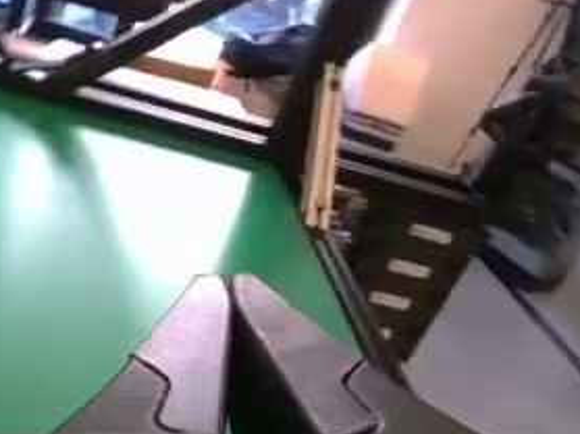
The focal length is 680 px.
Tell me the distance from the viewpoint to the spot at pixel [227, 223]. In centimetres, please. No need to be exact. about 54 cm
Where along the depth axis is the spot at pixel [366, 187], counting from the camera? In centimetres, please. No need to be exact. about 73 cm
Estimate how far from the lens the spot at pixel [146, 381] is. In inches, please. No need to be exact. about 3 in
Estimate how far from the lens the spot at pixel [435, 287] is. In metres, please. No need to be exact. about 0.80 m
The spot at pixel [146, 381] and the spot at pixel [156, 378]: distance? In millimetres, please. about 1 mm
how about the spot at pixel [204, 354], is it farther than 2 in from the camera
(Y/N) Y
